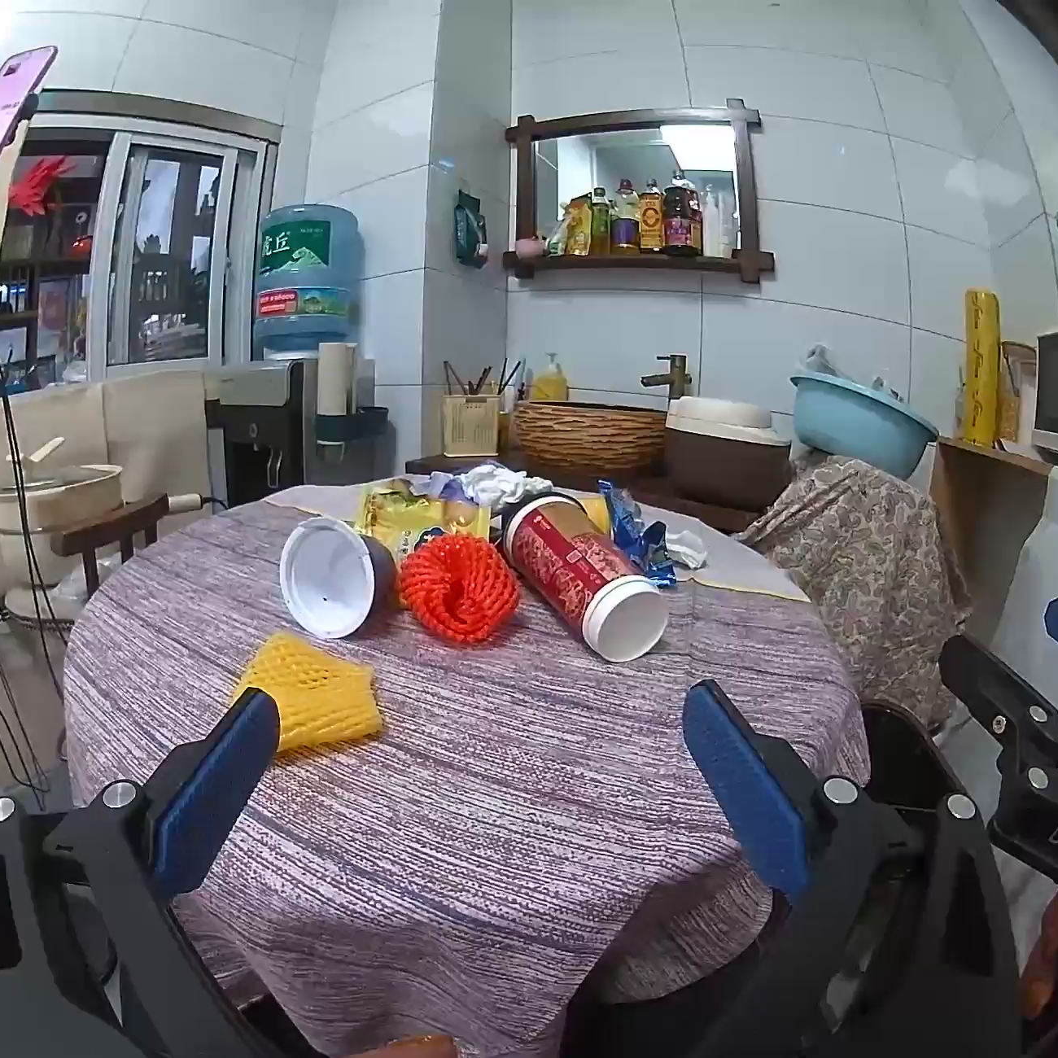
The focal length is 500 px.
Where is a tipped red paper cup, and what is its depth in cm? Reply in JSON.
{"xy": [585, 583], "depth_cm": 34.6}
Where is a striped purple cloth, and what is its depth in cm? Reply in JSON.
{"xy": [480, 815], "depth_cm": 21.3}
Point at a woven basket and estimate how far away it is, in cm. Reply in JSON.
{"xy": [589, 436], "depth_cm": 94.2}
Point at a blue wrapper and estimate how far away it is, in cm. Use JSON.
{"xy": [638, 530], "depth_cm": 48.7}
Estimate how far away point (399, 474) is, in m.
1.249
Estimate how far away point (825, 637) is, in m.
0.360
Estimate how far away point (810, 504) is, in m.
0.706
